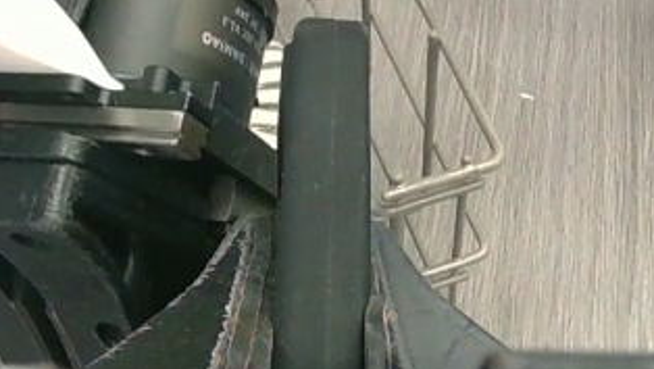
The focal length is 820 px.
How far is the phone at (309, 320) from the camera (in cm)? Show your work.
Physical size ≈ 1.1 cm
Edge pixels: (274, 320), (363, 321)
Size in the image = √((363 - 274)² + (321 - 320)²) = 89 px
Depth = focal length · physical size / size in the image = 820 · 1.1 / 89 = 10.1 cm
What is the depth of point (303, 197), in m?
0.108
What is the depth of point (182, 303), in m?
0.101
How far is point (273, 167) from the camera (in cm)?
18.7
